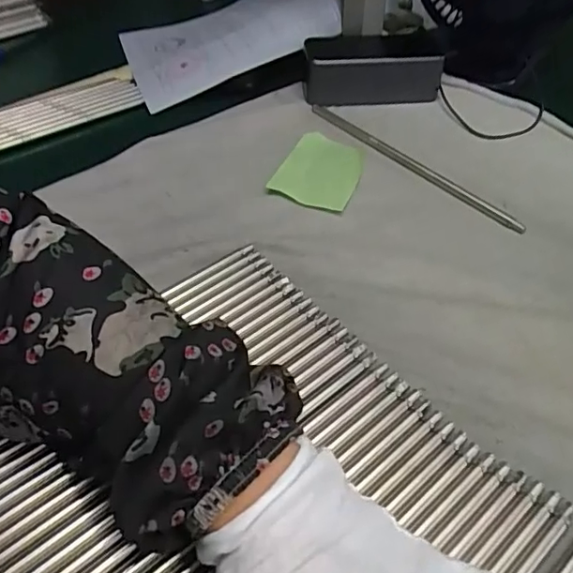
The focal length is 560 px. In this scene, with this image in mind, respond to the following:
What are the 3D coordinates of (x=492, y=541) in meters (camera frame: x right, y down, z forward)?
(0.094, 0.116, 0.269)

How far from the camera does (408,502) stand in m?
0.279

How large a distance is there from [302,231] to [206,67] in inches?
9.28

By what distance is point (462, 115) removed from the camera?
0.528m

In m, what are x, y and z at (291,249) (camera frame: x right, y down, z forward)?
(0.003, -0.027, 0.398)

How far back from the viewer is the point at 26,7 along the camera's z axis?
67.5 cm

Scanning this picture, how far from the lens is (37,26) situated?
0.681m

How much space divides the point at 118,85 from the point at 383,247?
351mm

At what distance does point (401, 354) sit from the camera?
1.112ft

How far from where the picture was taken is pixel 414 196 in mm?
433

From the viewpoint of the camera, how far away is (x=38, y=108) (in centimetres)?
52.8

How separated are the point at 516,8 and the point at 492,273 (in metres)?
0.313

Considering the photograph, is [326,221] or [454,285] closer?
[454,285]

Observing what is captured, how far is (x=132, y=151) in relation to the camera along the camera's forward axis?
482mm

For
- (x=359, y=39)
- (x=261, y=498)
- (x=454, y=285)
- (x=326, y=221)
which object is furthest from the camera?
(x=359, y=39)

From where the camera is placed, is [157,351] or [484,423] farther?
[484,423]

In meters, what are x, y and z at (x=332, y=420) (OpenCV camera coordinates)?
(0.025, 0.072, 0.308)

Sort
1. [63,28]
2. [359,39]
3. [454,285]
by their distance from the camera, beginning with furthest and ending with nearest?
[63,28] → [359,39] → [454,285]

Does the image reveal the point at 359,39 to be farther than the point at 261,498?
Yes

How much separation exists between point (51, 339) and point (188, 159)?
0.276m

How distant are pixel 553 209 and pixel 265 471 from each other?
33.5 cm

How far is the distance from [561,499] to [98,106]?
49.7 cm

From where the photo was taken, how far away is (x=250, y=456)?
22.3cm
